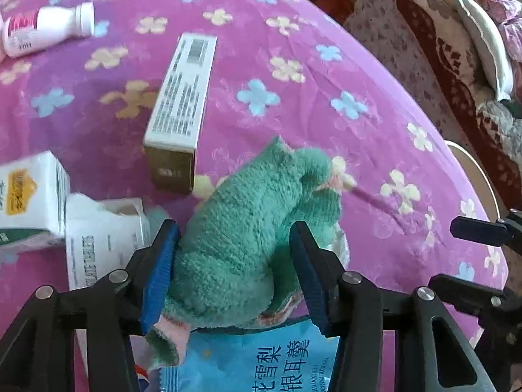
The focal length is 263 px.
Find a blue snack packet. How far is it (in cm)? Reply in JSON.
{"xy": [250, 385], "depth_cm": 9.7}
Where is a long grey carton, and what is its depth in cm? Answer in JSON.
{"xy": [180, 100], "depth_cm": 13.9}
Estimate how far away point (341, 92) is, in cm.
24.7
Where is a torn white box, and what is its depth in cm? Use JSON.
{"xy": [102, 231], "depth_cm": 12.4}
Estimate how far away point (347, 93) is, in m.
0.248
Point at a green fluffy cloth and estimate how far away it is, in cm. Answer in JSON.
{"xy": [255, 228], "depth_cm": 10.3}
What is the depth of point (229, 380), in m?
0.098
